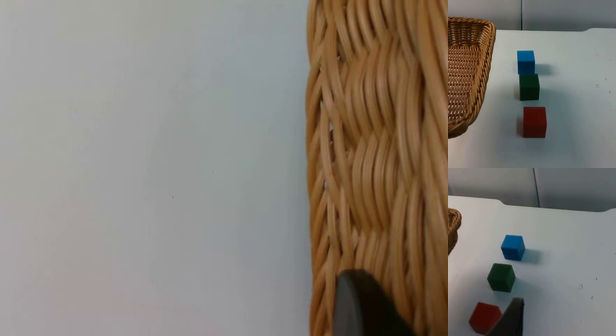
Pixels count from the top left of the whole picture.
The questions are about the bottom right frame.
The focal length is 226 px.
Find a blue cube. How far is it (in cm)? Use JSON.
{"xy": [512, 247], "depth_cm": 62.2}
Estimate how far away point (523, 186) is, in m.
0.861
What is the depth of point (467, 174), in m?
0.915
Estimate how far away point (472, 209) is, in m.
0.864
